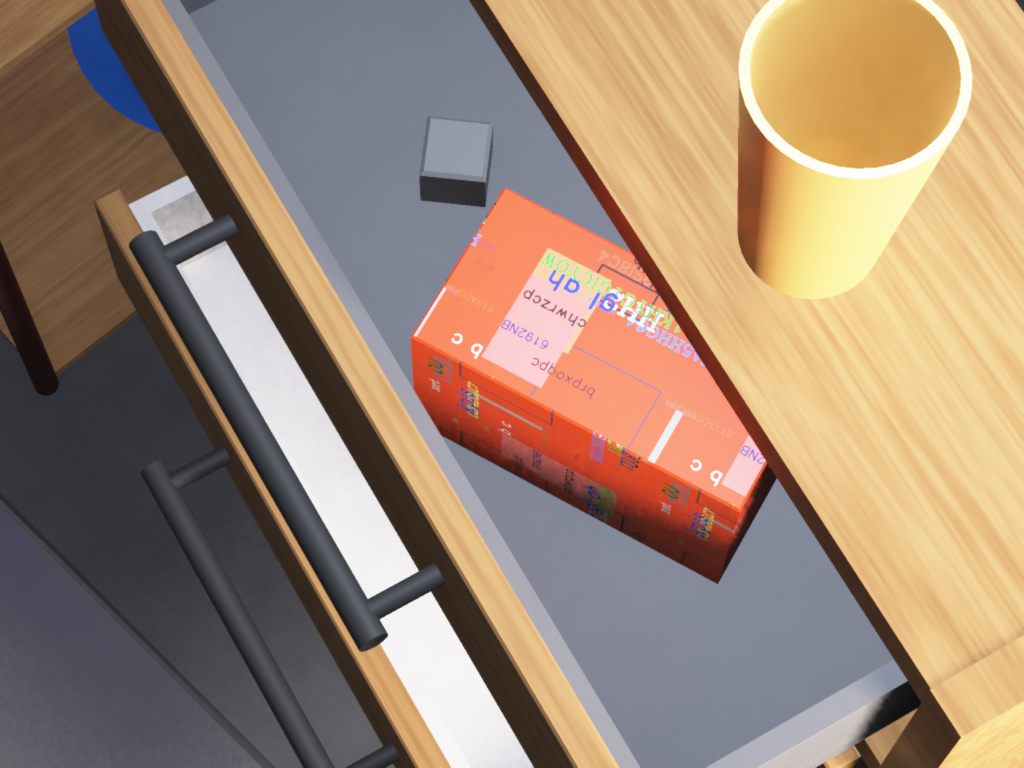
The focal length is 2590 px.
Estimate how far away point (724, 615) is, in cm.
89.2
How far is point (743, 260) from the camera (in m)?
0.830
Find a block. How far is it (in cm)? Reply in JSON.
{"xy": [456, 161], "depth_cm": 92.6}
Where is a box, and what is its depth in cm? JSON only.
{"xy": [587, 387], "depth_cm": 83.5}
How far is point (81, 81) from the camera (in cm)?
144.0
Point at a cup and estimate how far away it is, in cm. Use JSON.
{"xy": [844, 116], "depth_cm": 80.6}
